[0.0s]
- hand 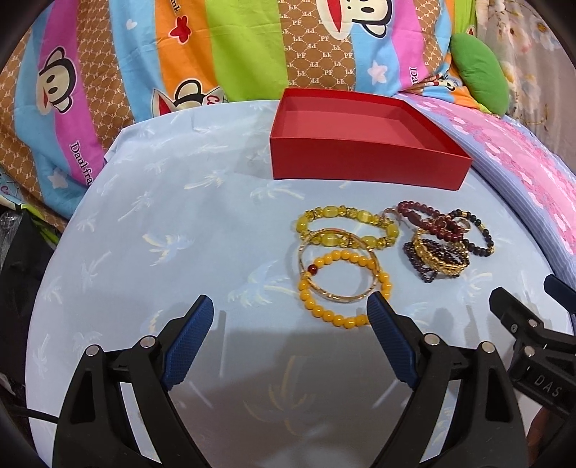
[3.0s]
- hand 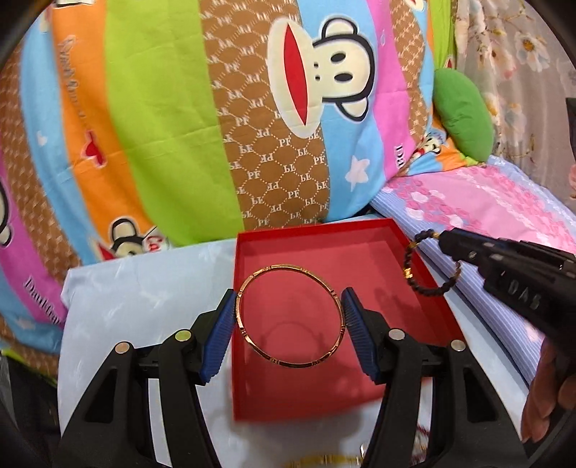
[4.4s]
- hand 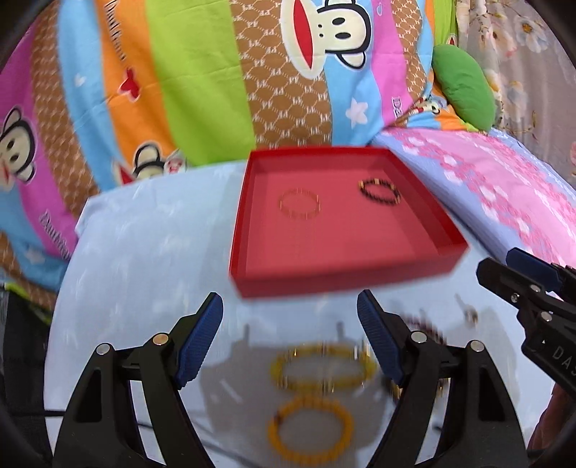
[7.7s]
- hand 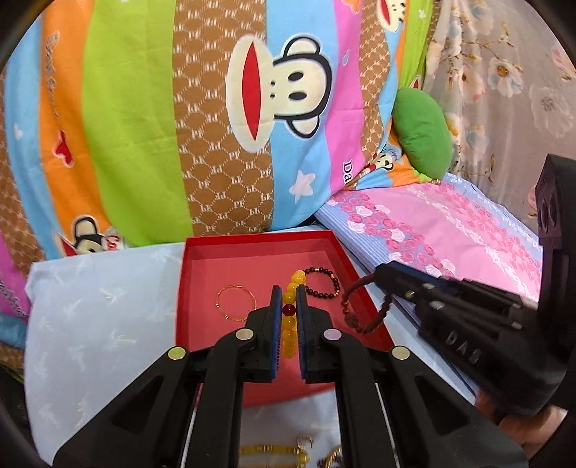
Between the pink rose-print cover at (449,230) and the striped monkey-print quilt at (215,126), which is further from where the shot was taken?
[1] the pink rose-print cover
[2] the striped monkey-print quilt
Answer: 1
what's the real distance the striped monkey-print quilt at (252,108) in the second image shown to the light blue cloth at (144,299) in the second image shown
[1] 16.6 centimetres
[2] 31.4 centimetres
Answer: 2
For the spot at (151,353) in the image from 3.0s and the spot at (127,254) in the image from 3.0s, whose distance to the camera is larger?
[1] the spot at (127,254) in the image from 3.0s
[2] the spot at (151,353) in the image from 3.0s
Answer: 1
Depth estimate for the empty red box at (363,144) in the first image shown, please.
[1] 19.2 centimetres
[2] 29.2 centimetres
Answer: 1
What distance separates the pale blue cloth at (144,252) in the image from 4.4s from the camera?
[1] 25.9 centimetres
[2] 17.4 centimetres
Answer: 1
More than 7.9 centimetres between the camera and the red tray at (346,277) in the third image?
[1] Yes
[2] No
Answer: 1
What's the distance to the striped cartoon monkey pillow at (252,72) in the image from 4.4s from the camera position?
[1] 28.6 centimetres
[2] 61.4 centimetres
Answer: 1
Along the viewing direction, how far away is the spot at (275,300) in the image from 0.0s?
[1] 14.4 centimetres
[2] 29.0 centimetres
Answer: 1
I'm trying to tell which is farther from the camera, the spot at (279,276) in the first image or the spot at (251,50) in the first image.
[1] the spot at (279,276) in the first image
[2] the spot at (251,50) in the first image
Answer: 2
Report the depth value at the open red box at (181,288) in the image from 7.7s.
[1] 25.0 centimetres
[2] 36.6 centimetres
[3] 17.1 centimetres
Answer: 1
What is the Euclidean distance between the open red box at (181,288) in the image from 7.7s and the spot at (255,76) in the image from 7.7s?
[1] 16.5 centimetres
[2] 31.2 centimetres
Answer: 2
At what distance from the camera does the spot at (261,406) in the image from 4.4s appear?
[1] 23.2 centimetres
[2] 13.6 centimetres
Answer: 2
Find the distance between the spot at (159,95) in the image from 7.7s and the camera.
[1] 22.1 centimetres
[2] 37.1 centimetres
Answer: 1
